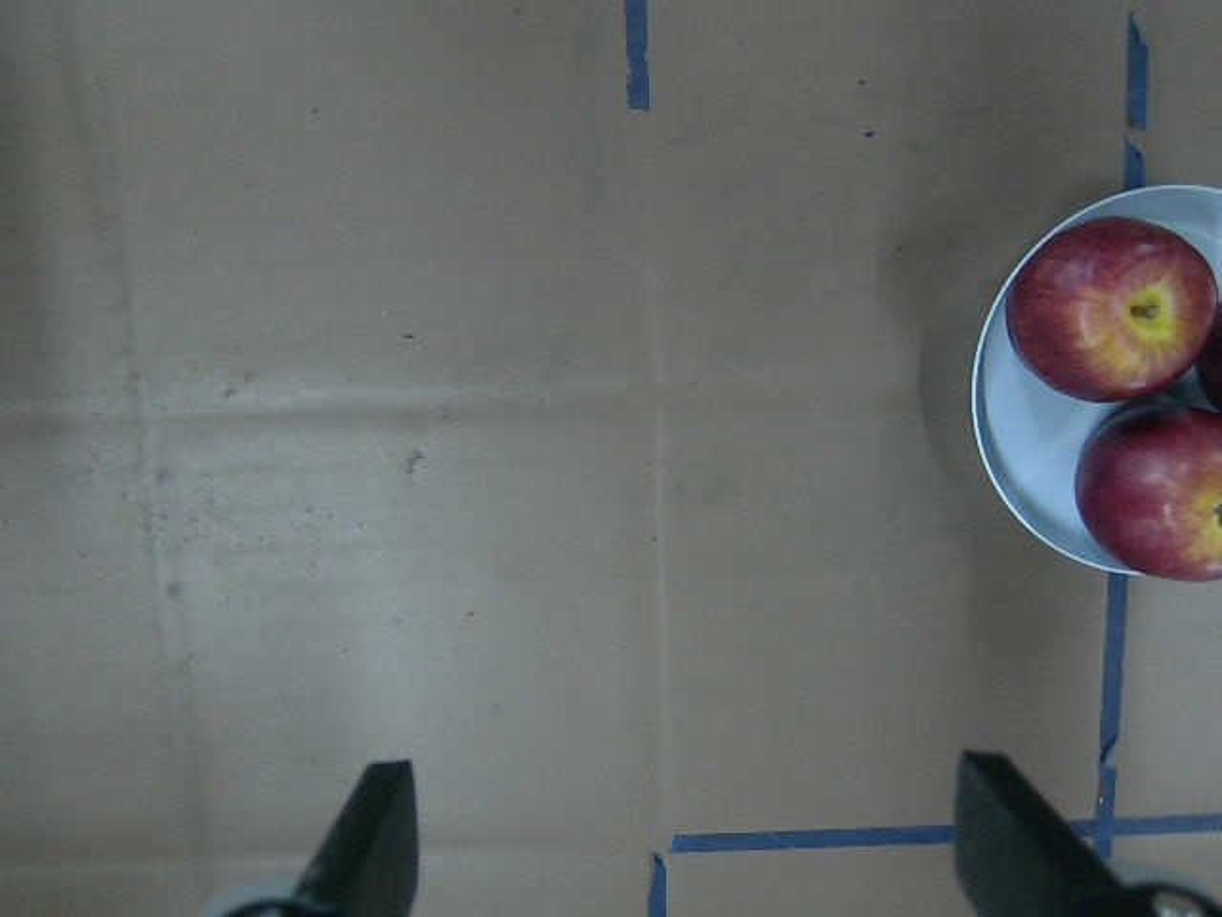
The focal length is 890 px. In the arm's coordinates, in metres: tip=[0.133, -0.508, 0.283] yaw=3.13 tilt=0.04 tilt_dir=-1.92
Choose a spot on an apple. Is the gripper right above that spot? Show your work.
Apple: at (1110, 310)
Spot straight below the gripper: (637, 538)
Offset right in the image ≈ 0.193 m
Offset up in the image ≈ 0.101 m
Image right, in the arm's axes = (cos(yaw), sin(yaw)) = (cos(3.13), sin(3.13)) = (-1.000, 0.012)
Image up, in the arm's axes = (-sin(yaw), cos(yaw)) = (-0.012, -1.000)
Move = offset right · image right + offset up · image up = 0.193 · (-1.000, 0.012) + 0.101 · (-0.012, -1.000) = (-0.194, -0.099) m
Goal = tip + move = (0.133, -0.508) + (-0.194, -0.099) = (-0.061, -0.607) m
Distance to move = √((-0.194)² + (-0.099)²) = 0.218 m
Lined up (within 0.02 m)? 0.218 ≥ 0.02, so no
